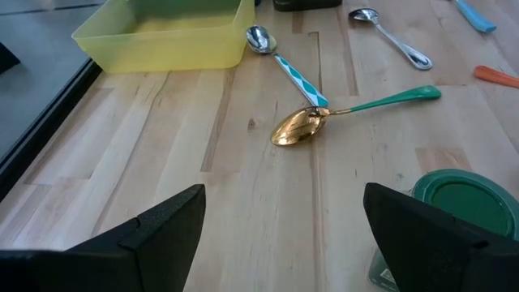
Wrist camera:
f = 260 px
Along the approach direction, how far must the gripper still advance to reach the green handle?
Options: 432 mm | 198 mm
-> 198 mm
Give the up/down error between the gripper's forward axis and the green handle, measured in the wrist camera view.
-> Up: 15 mm
Can you confirm the jaws are lined up with the green-lidded jar to within 40 mm?
Options: No | Yes
-> No
Along the approach axis only, how far from the fingertips to the green-lidded jar?
Options: 11 mm | 21 mm
-> 11 mm
Is the green handle on the gripper's right or left side?
Options: left | right
-> right
